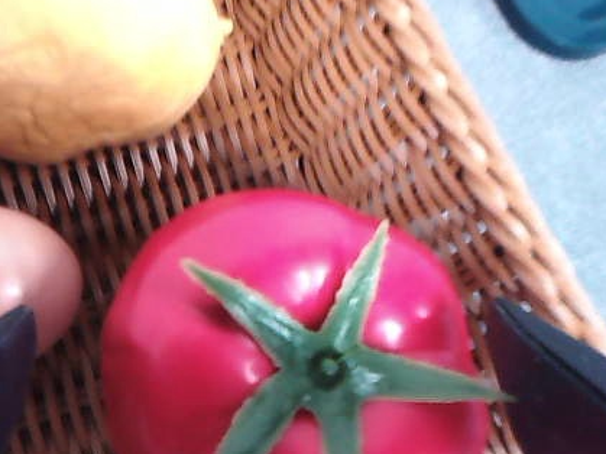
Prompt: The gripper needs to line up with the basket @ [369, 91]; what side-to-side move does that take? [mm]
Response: 28 mm right

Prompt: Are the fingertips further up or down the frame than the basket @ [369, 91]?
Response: down

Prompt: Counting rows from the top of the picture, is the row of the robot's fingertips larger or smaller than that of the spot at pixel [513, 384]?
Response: smaller

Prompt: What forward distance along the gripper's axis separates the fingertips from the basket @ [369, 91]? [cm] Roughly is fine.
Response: 7 cm

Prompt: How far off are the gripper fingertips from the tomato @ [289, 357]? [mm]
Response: 8 mm

